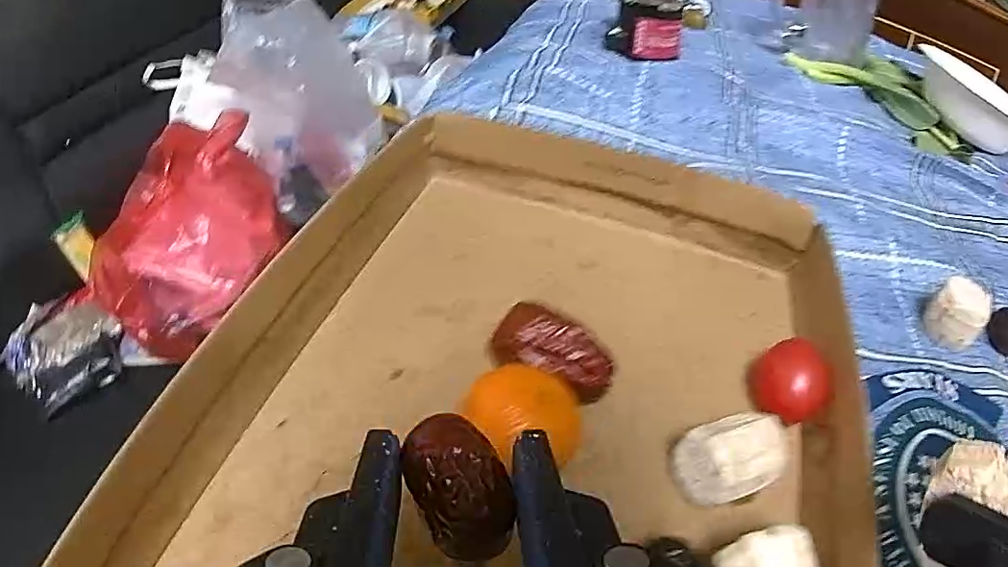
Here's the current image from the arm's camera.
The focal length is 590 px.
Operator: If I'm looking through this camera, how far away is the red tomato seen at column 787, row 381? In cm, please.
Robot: The depth is 18.6 cm.
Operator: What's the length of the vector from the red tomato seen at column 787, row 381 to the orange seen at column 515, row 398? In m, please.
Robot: Just about 0.104 m.
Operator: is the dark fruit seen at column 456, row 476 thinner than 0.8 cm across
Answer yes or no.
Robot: No.
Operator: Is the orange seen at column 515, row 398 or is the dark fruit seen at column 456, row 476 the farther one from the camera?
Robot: Probably the orange.
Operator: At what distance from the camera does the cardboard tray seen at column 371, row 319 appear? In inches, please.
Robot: I'd estimate 9.0 in.
